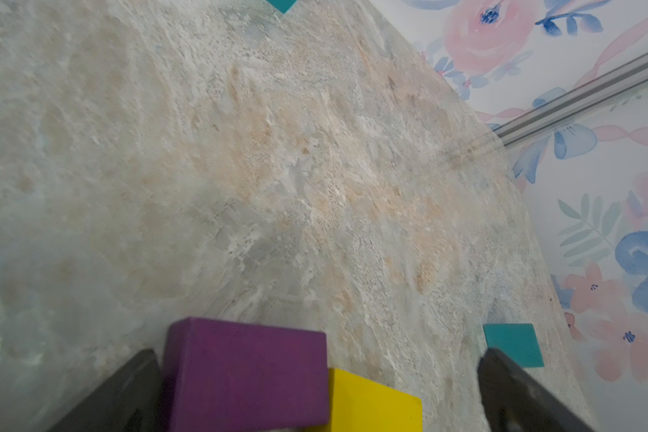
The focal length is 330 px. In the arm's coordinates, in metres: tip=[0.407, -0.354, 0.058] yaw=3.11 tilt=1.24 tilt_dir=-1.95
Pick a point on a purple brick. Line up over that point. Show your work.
Purple brick: at (243, 378)
Spot straight below the gripper: (268, 370)
Offset right in the image ≈ -0.010 m
Offset up in the image ≈ -0.002 m
Image right, in the arm's axes = (cos(yaw), sin(yaw)) = (cos(3.11), sin(3.11)) = (-1.000, 0.032)
Image up, in the arm's axes = (-sin(yaw), cos(yaw)) = (-0.032, -1.000)
Move = offset right × image right + offset up × image up = -0.010 × (-1.000, 0.032) + (-0.002) × (-0.032, -1.000) = (0.010, 0.002) m
Target = tip + move = (0.407, -0.354) + (0.010, 0.002) = (0.417, -0.352) m
Distance to move = √(0.010² + 0.002²) = 0.010 m
Lined up before moving (within 0.02 m)? 0.010 < 0.02, so yes
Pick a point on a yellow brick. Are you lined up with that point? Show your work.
Yellow brick: at (362, 418)
Spot straight below the gripper: (268, 370)
Offset right in the image ≈ 0.050 m
Offset up in the image ≈ -0.011 m
Image right, in the arm's axes = (cos(yaw), sin(yaw)) = (cos(3.11), sin(3.11)) = (-1.000, 0.032)
Image up, in the arm's axes = (-sin(yaw), cos(yaw)) = (-0.032, -1.000)
Move = offset right × image right + offset up × image up = 0.050 × (-1.000, 0.032) + (-0.011) × (-0.032, -1.000) = (-0.050, 0.013) m
Target = tip + move = (0.407, -0.354) + (-0.050, 0.013) = (0.357, -0.341) m
Distance to move = √((-0.050)² + 0.013²) = 0.052 m
Lined up (within 0.02 m)? 0.052 ≥ 0.02, so no
